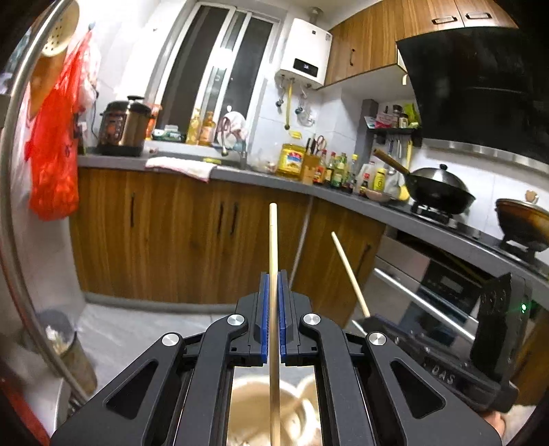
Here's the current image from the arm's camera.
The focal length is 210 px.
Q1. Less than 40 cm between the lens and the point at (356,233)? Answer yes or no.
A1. no

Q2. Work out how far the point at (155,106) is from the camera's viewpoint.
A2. 114.8 cm

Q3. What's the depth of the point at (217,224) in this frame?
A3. 92.4 cm

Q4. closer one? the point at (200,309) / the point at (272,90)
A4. the point at (200,309)

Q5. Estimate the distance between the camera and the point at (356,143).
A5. 139.1 cm

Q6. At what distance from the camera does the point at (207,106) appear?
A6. 133.2 cm

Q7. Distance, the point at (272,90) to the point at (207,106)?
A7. 49.3 cm

